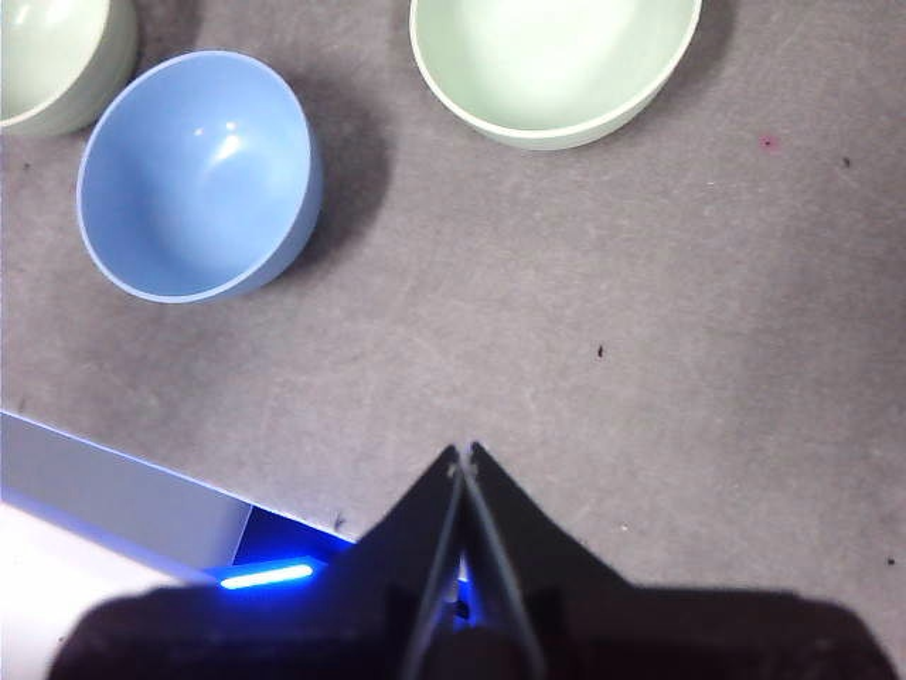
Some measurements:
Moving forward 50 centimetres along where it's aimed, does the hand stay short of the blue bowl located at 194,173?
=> No
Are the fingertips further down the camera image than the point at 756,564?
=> No
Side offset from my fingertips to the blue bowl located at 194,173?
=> Left: 16.3 centimetres
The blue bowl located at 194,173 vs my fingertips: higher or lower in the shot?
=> Higher
